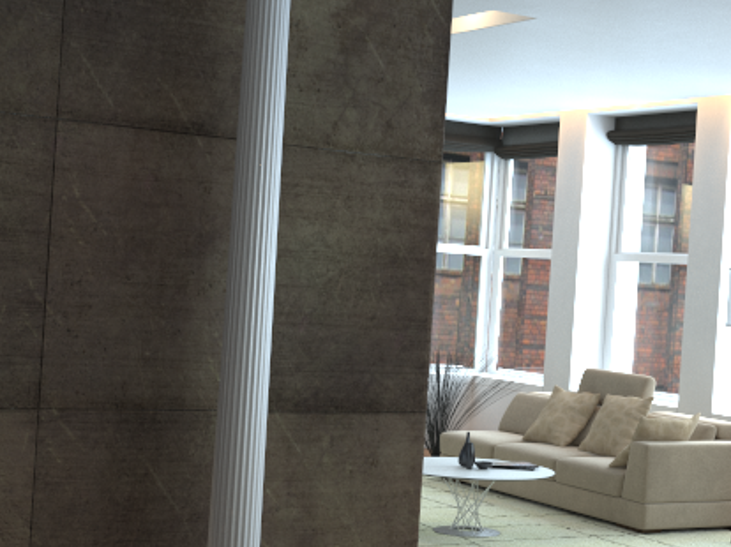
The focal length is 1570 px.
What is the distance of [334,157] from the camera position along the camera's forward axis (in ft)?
19.9

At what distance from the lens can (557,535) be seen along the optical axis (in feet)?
31.0

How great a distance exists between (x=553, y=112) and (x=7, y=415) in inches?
338

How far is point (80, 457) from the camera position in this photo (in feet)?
18.6

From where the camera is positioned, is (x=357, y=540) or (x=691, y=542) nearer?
(x=357, y=540)

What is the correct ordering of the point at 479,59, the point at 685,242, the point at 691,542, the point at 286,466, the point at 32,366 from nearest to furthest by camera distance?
the point at 32,366 → the point at 286,466 → the point at 691,542 → the point at 479,59 → the point at 685,242

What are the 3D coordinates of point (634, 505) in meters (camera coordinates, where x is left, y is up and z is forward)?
(-1.69, -1.47, 9.73)

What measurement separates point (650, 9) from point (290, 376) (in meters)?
3.16

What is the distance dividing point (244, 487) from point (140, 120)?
1354 mm

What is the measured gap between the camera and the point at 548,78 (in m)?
11.0

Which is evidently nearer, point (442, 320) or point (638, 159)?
point (638, 159)

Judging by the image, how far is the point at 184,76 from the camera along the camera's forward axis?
5788 millimetres

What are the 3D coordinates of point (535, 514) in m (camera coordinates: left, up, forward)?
(-1.13, -1.60, 10.30)

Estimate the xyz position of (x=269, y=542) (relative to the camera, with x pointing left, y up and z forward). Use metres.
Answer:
(0.36, -1.02, 5.99)

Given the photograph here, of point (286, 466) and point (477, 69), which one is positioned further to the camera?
point (477, 69)

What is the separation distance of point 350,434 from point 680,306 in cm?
663

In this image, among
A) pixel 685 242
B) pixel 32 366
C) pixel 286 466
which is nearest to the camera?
pixel 32 366

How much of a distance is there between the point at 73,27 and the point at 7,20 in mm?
220

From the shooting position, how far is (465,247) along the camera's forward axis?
48.0ft

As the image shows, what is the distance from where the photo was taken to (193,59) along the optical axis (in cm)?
580

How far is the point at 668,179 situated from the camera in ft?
41.1

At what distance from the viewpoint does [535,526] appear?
9774 mm

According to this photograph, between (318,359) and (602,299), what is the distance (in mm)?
7367
